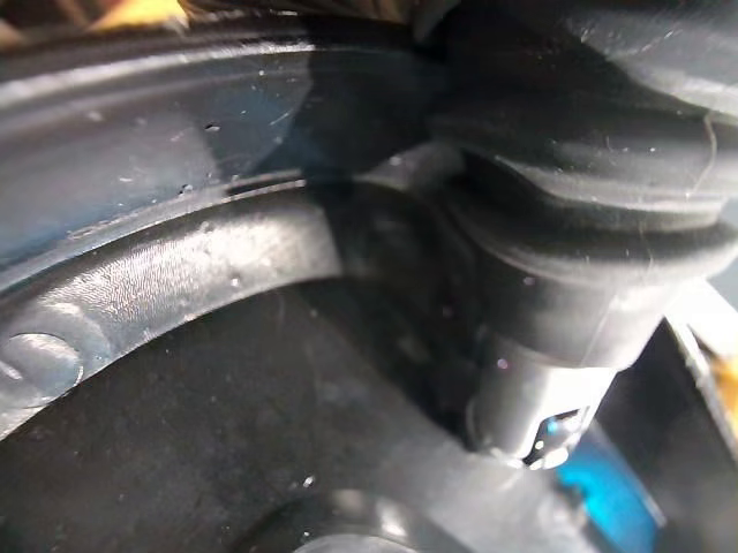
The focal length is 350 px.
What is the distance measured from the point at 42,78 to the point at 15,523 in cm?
7.0

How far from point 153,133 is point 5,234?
2.3 centimetres

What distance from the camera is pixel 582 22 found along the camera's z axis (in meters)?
0.04

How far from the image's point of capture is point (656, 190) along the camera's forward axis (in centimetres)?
6.0

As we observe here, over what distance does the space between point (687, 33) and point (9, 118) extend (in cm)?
7.5

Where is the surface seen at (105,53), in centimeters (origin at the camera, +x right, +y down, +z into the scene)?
(-3.3, -2.8, 4.1)

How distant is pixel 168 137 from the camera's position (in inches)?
2.17

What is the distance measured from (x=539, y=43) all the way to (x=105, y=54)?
0.06 meters

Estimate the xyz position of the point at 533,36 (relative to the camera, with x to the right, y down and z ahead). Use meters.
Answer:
(0.022, -0.036, 0.050)

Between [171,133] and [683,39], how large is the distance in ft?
0.22

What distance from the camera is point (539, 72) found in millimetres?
61

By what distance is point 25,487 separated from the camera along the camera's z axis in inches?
2.40

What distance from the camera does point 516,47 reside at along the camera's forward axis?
57 millimetres

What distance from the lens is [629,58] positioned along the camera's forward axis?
46mm

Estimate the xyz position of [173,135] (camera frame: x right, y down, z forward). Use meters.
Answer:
(-0.033, -0.024, 0.055)

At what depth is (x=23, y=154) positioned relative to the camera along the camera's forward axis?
0.137ft

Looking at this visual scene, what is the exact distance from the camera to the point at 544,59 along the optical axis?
5.6 cm
